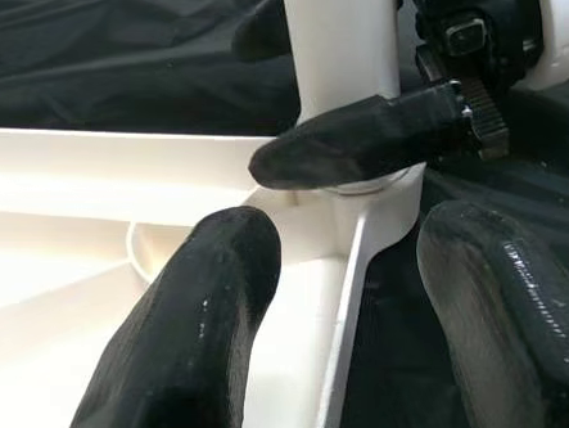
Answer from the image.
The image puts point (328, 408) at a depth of 134 millimeters.
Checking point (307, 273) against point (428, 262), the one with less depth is point (428, 262).
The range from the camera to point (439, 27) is 158 millimeters.
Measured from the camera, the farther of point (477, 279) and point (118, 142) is point (118, 142).
